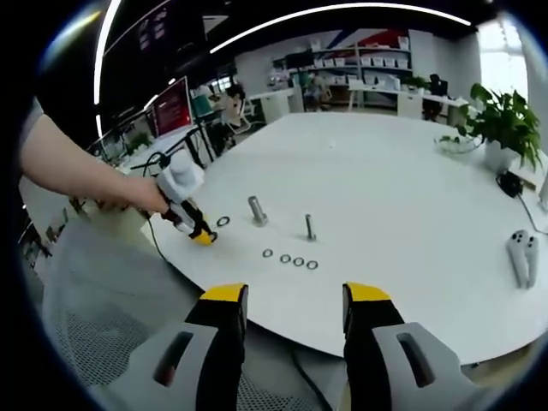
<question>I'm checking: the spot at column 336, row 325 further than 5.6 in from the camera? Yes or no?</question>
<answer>Yes</answer>
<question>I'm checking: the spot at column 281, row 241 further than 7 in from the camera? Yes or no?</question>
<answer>Yes</answer>
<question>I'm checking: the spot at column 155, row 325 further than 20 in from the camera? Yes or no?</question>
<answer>No</answer>
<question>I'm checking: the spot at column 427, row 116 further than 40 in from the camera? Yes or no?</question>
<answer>Yes</answer>
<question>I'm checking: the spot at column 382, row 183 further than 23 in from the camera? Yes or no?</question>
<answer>No</answer>
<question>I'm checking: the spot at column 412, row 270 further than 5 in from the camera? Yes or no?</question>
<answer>Yes</answer>
